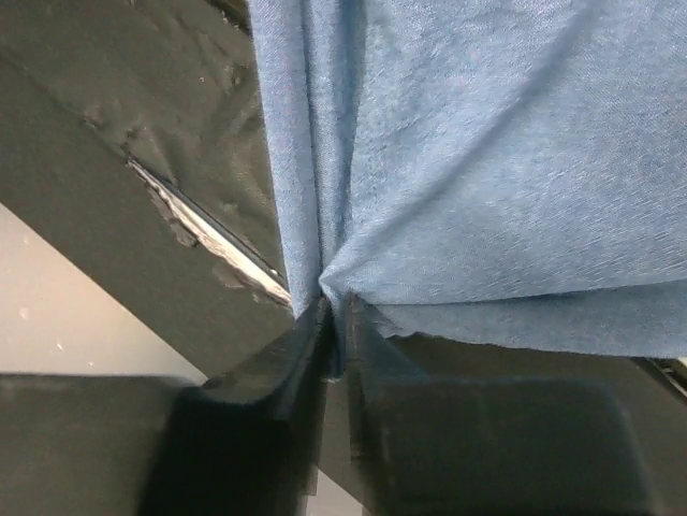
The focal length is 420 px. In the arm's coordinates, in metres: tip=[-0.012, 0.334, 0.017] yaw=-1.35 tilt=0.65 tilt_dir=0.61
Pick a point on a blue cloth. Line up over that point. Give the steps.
Blue cloth: at (478, 156)
Spot straight below the gripper: (337, 308)
Error right in the image ≈ 0.045 m
Error up in the image ≈ 0.053 m
Image right, in the arm's axes = (cos(yaw), sin(yaw)) = (cos(-1.35), sin(-1.35)) = (0.219, -0.976)
Image up, in the arm's axes = (-sin(yaw), cos(yaw)) = (0.976, 0.219)
Move = error right × image right + error up × image up = 0.045 × (0.219, -0.976) + 0.053 × (0.976, 0.219) = (0.062, -0.032) m
Target = tip + move = (-0.012, 0.334) + (0.062, -0.032) = (0.050, 0.302) m
Distance to move = √(0.062² + (-0.032)²) = 0.070 m
Lined up before moving (within 0.02 m)? 0.070 ≥ 0.02, so no
